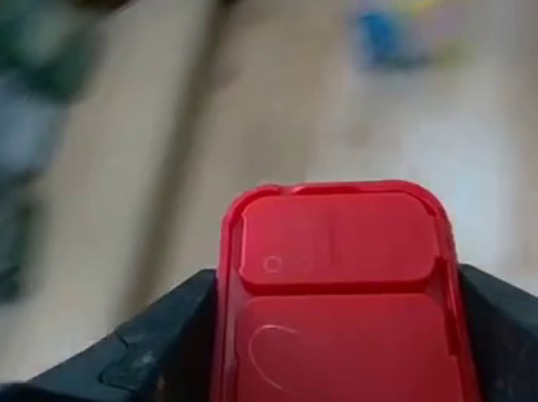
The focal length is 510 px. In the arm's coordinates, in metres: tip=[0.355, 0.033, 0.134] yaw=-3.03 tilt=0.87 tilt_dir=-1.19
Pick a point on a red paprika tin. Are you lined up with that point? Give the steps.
Red paprika tin: pixel (339, 325)
Spot straight below the gripper: (331, 288)
Error right in the picture ≈ 0.005 m
Error up in the picture ≈ -0.013 m
Picture right, in the arm's axes = (cos(yaw), sin(yaw)) = (cos(-3.03), sin(-3.03)) = (-0.994, -0.111)
Picture up, in the arm's axes = (-sin(yaw), cos(yaw)) = (0.111, -0.994)
Move = error right × picture right + error up × picture up = 0.005 × (-0.994, -0.111) + (-0.013) × (0.111, -0.994) = (-0.006, 0.012) m
Target = tip + move = (0.355, 0.033) + (-0.006, 0.012) = (0.349, 0.045) m
Distance to move = √((-0.006)² + 0.012²) = 0.013 m
Lined up (within 0.02 m)? 0.013 < 0.02, so yes
